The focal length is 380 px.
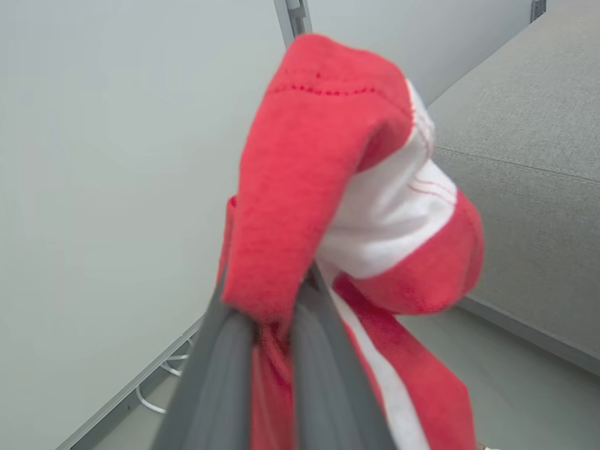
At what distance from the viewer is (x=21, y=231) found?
449 mm

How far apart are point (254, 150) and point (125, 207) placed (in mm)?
519

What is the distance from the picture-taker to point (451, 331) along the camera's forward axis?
25.70 inches

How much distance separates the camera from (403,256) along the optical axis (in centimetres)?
8.9

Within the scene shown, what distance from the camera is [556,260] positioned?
0.417m

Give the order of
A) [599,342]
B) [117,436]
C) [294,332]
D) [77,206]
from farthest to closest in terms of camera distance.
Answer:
1. [117,436]
2. [77,206]
3. [599,342]
4. [294,332]

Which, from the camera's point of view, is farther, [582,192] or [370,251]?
[582,192]

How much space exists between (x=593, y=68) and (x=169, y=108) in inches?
22.29

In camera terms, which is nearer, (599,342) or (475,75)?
(599,342)

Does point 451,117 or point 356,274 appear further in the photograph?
point 451,117

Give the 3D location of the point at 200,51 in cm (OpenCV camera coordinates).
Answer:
(-14.7, -25.9, 54.0)

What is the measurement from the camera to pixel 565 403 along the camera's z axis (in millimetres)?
533

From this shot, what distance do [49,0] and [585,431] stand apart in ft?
2.776

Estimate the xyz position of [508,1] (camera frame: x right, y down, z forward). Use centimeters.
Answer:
(66.2, -71.2, 117.3)

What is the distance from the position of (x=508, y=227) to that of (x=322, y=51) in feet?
1.403

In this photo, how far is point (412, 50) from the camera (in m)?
0.914

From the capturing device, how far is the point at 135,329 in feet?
2.017

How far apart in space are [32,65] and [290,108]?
18.57 inches

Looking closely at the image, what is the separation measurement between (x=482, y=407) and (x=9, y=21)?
2.536ft

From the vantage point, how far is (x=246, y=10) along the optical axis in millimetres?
571

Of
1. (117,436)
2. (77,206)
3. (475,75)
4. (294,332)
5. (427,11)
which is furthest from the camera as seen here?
(427,11)

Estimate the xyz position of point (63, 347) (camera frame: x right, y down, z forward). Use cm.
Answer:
(-34.7, 18.0, 53.7)

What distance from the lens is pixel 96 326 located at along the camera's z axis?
1.847 ft
